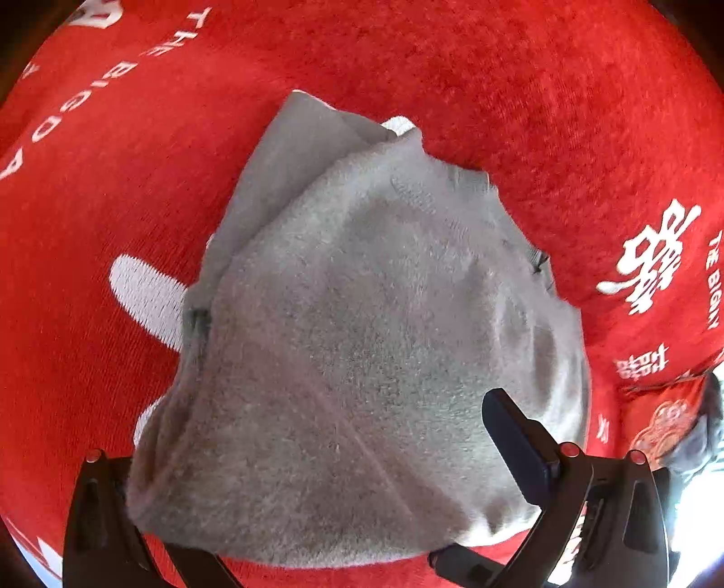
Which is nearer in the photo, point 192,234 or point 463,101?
point 192,234

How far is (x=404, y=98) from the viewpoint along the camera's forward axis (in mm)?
199

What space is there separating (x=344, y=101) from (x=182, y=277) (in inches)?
8.55

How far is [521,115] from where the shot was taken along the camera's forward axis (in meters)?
0.172

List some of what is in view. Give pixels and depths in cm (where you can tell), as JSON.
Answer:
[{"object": "red cloth", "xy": [498, 91], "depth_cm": 16.2}, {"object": "grey fuzzy garment", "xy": [362, 326]}]

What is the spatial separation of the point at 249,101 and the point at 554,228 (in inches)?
13.59

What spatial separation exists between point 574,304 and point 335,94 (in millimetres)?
424

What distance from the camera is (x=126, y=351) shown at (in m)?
0.105

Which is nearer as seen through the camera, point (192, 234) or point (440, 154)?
point (192, 234)

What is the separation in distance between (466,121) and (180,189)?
0.780 feet

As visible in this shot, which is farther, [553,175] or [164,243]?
[553,175]

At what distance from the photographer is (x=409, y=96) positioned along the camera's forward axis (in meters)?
0.195

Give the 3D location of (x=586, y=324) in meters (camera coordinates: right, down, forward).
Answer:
(0.381, 0.030, 0.365)

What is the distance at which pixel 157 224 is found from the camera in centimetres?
12.8

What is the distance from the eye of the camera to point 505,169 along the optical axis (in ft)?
0.747

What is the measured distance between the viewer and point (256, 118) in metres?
0.184

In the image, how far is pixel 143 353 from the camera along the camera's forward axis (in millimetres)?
110

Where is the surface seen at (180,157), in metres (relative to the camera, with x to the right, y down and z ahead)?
(-0.128, -0.105, 0.144)
